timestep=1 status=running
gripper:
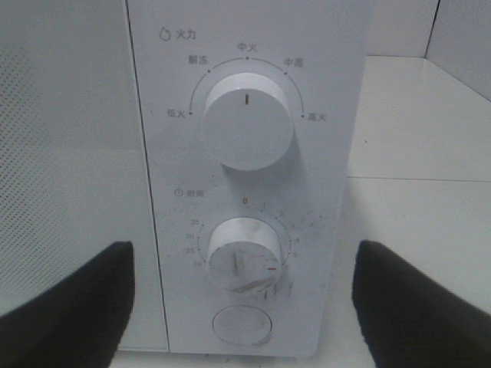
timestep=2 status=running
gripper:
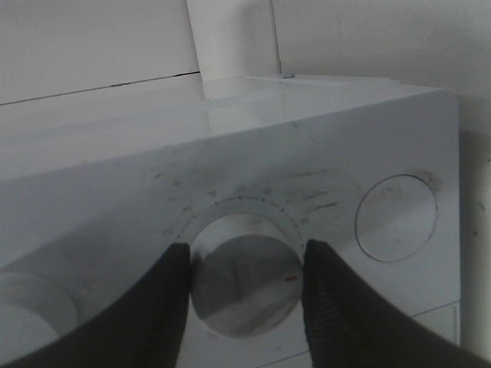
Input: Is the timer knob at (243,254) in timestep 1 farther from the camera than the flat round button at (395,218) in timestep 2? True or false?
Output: true
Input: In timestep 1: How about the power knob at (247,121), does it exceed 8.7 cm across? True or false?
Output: false
